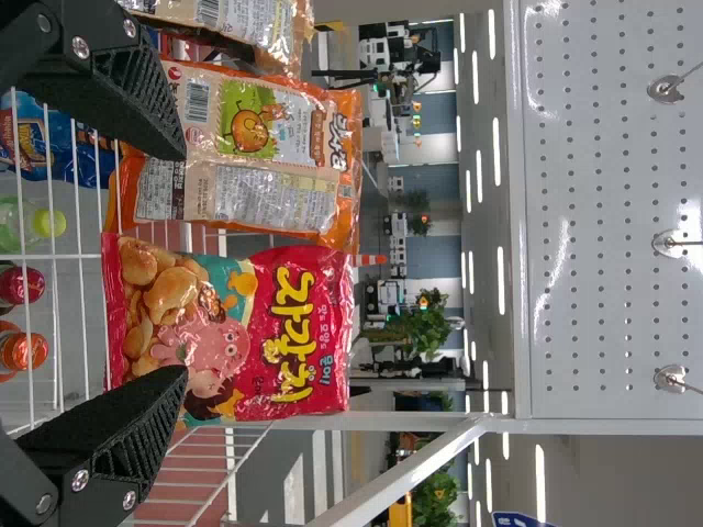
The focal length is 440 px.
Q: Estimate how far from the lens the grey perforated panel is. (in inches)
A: 16.1 in
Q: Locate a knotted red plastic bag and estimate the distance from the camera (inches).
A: The camera can't see the knotted red plastic bag from here.
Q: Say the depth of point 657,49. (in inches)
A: 15.9 in
